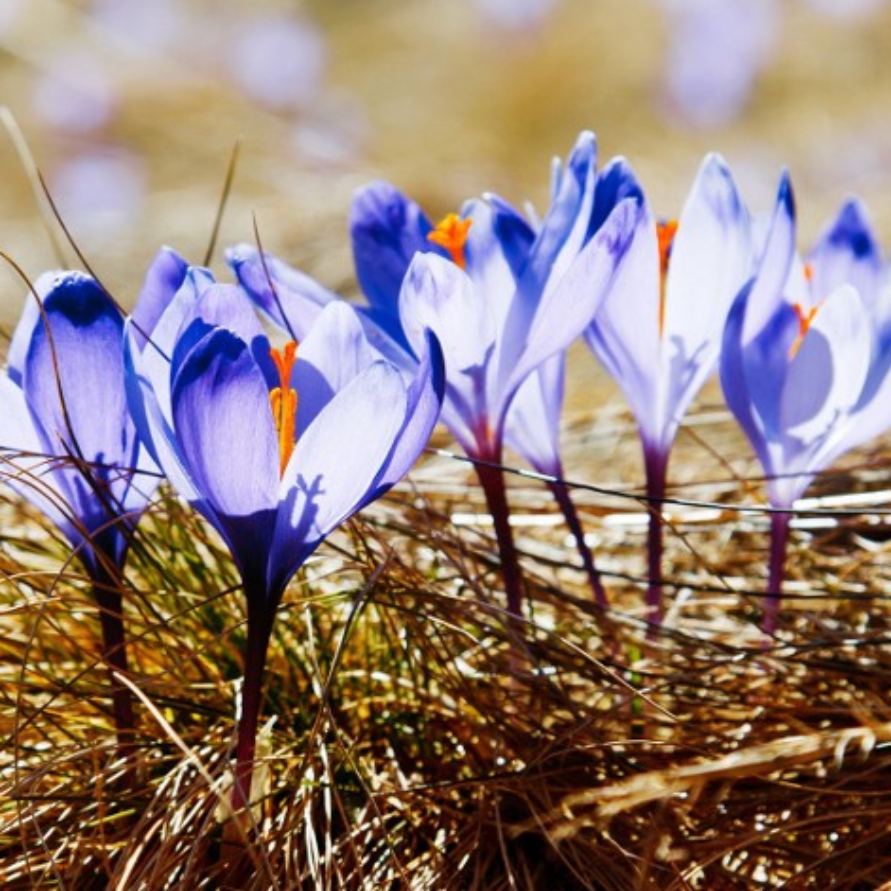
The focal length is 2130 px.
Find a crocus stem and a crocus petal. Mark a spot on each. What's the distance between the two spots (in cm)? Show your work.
Crocus stem: pixel (252, 702), depth ≈ 32.7 cm
Crocus petal: pixel (702, 282), depth ≈ 37.0 cm
Offset in the image plane ≈ 10.1 cm
Depth offset = 37.0 - 32.7 = 4.3 cm
Distance = √(offset in the image plane² + depth offset²) = √(10.1² + 4.3²) = 11.0 cm
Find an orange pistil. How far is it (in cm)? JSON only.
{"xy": [284, 401], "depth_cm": 32.6}
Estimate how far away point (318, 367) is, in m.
0.332
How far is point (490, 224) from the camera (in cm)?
35.1
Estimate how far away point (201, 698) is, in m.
0.381
